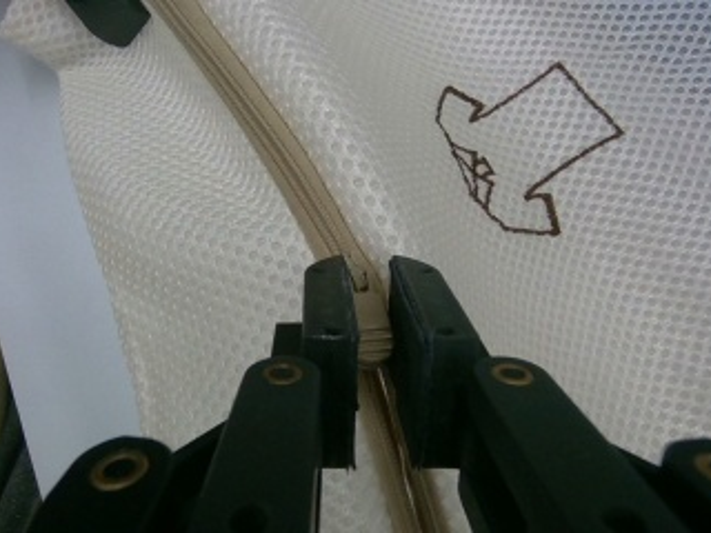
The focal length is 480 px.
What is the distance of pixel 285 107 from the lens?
0.377ft

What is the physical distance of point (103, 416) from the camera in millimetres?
153

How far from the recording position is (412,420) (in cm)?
7.9

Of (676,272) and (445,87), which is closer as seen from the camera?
(676,272)

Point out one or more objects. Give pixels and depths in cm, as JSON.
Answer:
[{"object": "zipper", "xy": [267, 143], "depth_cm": 11.6}]

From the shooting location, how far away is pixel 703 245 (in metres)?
0.160

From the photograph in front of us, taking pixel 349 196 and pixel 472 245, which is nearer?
pixel 349 196

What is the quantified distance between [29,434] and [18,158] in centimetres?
10.5

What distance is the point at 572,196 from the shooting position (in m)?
0.171

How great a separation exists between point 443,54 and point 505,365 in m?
0.154

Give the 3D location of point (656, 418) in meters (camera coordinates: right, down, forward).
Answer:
(0.083, 0.042, 0.138)

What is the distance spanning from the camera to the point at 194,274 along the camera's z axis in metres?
0.119

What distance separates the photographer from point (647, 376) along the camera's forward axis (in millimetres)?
146

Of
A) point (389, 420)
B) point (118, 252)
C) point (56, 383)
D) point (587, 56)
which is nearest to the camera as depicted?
point (389, 420)

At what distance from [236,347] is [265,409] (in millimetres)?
55

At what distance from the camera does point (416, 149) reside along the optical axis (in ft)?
0.591

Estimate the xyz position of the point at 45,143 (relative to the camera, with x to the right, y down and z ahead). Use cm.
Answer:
(-12.3, -4.9, 18.3)

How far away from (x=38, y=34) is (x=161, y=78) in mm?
59
